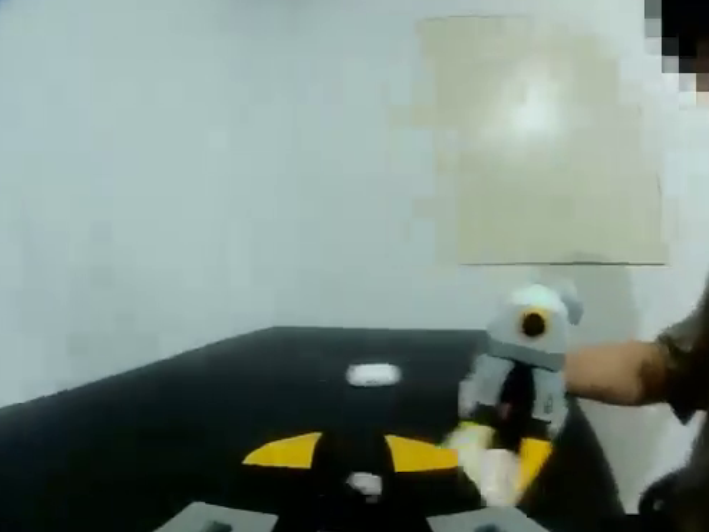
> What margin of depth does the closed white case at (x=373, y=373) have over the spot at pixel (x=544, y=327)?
about 17.2 centimetres
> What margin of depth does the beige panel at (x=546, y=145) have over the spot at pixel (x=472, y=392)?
about 36.4 centimetres
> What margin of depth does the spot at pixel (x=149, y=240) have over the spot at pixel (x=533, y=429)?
about 35.1 centimetres
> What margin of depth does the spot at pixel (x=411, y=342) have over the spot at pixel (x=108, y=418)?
about 35.6 centimetres
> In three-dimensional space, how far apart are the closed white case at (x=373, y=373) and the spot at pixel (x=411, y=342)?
about 23.2 centimetres
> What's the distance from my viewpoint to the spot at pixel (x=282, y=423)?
about 27.8 centimetres
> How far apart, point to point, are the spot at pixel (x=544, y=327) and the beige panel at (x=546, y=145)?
about 58.3 centimetres
